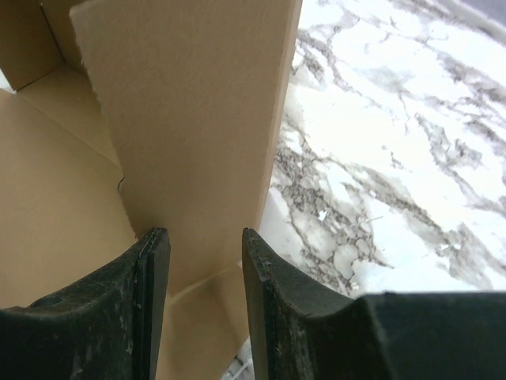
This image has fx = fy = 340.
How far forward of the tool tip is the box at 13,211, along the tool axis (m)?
0.071 meters

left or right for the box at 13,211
left

